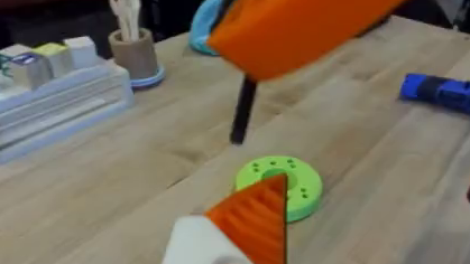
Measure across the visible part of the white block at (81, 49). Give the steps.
Physical span ≈ 3.6 cm
Endpoints: (78, 38), (86, 66)
Span in pixels = sqrt((86 - 78)^2 + (66 - 38)^2) = 29 px
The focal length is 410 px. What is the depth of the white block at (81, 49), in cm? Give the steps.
Depth = focal length * physical span / span in pixels = 410 * 3.6 / 29 = 50.9 cm
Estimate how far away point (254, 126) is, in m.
0.531
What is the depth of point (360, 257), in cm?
36.7
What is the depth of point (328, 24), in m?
0.088
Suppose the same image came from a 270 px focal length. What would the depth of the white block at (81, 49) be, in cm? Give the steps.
Depth = focal length * physical span / span in pixels = 270 * 3.6 / 29 = 33.5 cm
